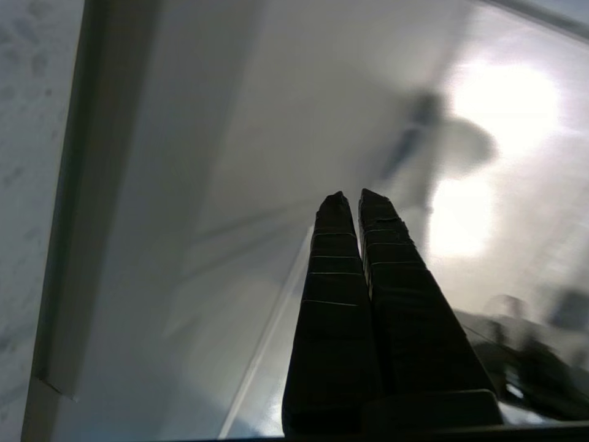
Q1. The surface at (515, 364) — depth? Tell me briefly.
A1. Maybe 742 millimetres.

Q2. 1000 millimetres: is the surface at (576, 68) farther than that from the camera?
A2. No.

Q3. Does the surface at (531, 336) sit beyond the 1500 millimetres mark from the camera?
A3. No.

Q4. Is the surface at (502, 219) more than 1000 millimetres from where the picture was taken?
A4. No.

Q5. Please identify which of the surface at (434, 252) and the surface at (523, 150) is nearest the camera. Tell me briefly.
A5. Should be the surface at (523, 150).

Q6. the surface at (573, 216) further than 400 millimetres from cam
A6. Yes.

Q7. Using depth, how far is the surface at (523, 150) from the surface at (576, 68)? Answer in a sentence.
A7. I get 164 millimetres.

